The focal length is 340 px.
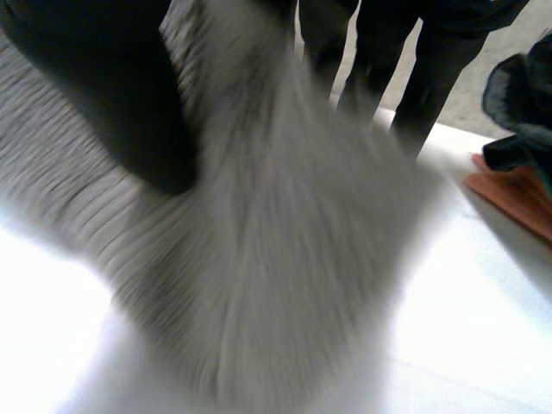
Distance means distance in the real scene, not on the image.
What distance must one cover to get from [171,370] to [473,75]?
62.3 cm

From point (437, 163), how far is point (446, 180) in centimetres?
5.0

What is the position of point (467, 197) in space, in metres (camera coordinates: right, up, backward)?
(0.163, 0.005, -0.283)

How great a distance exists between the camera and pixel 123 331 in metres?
0.11

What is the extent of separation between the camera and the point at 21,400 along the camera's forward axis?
0.291ft

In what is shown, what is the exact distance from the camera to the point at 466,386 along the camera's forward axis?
4.80 inches

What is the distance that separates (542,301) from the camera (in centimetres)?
17.8

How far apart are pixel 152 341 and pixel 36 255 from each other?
0.06m

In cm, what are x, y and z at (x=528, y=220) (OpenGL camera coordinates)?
(18.3, -1.2, -24.1)

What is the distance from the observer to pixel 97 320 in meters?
0.11

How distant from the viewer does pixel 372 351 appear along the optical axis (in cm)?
12.7

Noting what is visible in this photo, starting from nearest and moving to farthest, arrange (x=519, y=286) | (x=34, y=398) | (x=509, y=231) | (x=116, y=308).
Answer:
(x=34, y=398)
(x=116, y=308)
(x=519, y=286)
(x=509, y=231)

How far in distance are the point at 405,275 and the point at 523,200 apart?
0.525 feet

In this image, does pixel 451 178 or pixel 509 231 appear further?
pixel 451 178

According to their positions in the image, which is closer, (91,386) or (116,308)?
(91,386)

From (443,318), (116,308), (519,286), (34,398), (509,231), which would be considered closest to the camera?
(34,398)

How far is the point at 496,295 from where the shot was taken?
173 millimetres

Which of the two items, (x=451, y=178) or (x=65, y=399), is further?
(x=451, y=178)

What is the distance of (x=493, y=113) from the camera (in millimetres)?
259

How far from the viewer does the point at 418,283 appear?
0.551 ft

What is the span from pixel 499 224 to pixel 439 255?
0.300 ft

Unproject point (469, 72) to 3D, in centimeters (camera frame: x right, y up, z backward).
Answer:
(31.7, 21.3, -54.3)
